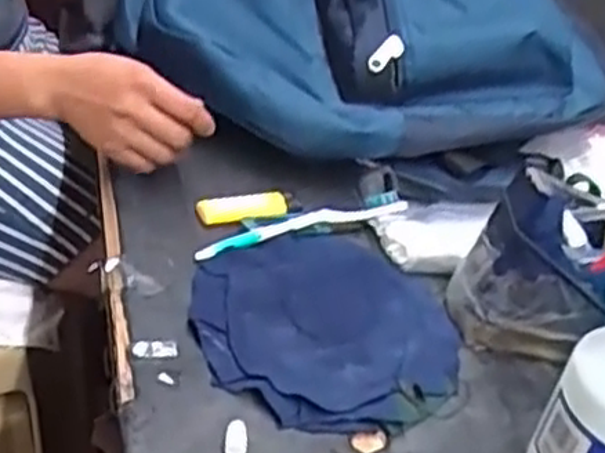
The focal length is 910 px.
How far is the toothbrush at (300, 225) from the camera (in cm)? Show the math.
Edges: (197, 252), (407, 201)
Physical size across the view ≈ 16.0 cm
Apparent size = √((407 − 197)² + (252 − 201)²) = 216 px
Distance = focal length × physical size / apparent size = 910 × 16.0 / 216 = 67.4 cm
